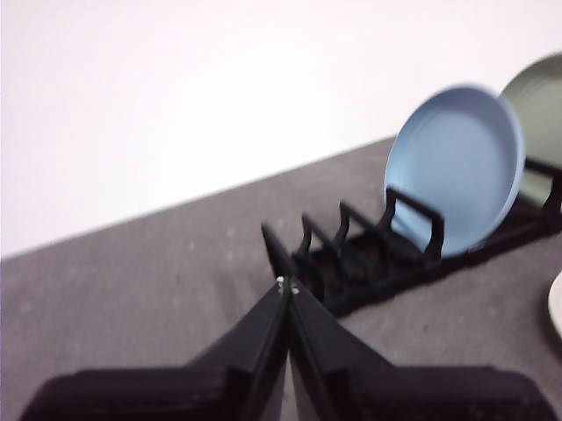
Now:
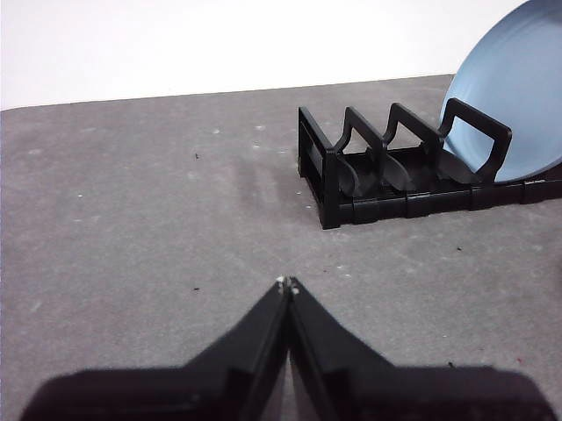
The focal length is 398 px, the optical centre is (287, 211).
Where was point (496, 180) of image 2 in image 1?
[442, 255]
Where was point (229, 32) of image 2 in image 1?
[186, 147]
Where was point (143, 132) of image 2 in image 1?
[124, 262]
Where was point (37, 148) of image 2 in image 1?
[27, 302]
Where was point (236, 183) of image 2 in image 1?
[220, 300]
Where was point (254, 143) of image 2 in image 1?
[228, 251]
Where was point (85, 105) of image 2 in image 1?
[64, 242]
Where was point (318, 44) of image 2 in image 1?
[267, 140]
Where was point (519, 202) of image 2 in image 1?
[469, 263]
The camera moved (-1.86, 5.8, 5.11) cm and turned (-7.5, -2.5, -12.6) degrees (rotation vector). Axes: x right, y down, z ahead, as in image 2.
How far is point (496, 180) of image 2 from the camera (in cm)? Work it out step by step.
Same point in image 1: (442, 255)
Lens distortion: small
With the camera's turn undone = (442, 255) rotated by (7.5, 2.5, 12.6) degrees = (453, 238)
Shift in y = 238 - 180 = 58 px
Pixels from centre = 238 - 211 = 27 px
Depth = (focal length × move down - pixels from centre × move ahead) / shift = (398 × 5.8 - 27 × 5.11) / 58 = (2308.4 - 137.97) / 58 = 2170.43 / 58 = 37.4 cm
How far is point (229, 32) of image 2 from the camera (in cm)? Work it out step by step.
Same point in image 1: (186, 147)
Lens distortion: small
With the camera's turn undone = (186, 147) rotated by (7.5, 2.5, 12.6) degrees = (224, 74)
Shift in y = 74 - 32 = 42 px
Pixels from centre = 74 - 211 = -137 px
Depth = (focal length × move down - pixels from centre × move ahead) / shift = (398 × 5.8 - (-137) × 5.11) / 42 = (2308.4 - (-700.07)) / 42 = 3008.47 / 42 = 71.6 cm
